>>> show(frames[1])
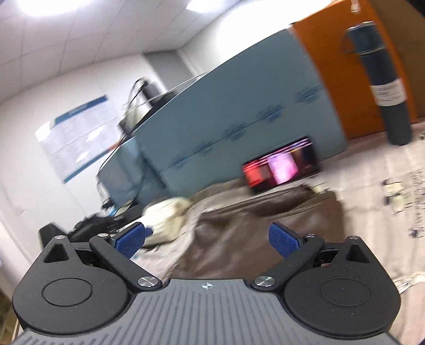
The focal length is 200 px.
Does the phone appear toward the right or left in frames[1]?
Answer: Right
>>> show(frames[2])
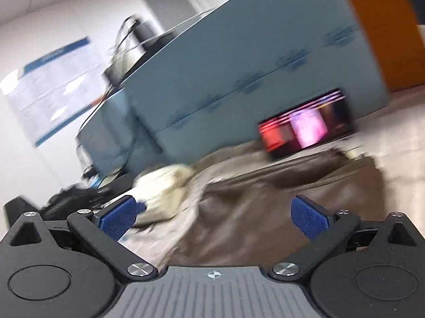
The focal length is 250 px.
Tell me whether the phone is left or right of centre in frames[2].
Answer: Right
